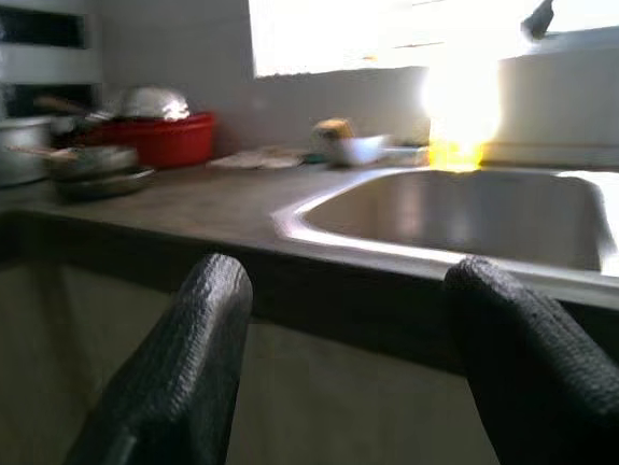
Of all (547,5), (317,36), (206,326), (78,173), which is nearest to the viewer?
(206,326)

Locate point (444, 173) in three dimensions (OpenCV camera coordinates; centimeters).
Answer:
(25.1, -11.0, 81.6)

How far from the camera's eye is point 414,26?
0.94 metres

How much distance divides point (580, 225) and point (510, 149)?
190 mm

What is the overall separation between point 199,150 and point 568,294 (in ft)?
2.82

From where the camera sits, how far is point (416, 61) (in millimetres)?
867

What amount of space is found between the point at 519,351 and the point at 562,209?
776 millimetres

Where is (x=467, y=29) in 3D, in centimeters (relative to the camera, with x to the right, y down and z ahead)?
(32.1, -41.3, 88.6)

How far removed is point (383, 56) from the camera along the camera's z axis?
3.271 feet

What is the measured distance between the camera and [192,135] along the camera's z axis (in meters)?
0.97

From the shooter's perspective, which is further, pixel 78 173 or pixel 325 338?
pixel 78 173

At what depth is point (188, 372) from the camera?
61 mm

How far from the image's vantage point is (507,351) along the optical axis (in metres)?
0.07

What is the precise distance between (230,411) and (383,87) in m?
0.91

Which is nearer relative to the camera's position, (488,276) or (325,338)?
(488,276)

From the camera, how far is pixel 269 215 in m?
0.55

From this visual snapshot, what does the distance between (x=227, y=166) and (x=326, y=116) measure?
0.25 metres

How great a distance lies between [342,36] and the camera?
1.04 metres

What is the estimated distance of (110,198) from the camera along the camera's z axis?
2.512ft

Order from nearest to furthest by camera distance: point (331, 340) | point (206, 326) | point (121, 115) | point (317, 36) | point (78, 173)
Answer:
point (206, 326) < point (331, 340) < point (78, 173) < point (121, 115) < point (317, 36)

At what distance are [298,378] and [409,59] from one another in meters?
0.68

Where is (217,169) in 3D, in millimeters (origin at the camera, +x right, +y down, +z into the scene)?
(-197, -136, 939)

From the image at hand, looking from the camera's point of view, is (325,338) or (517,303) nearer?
(517,303)
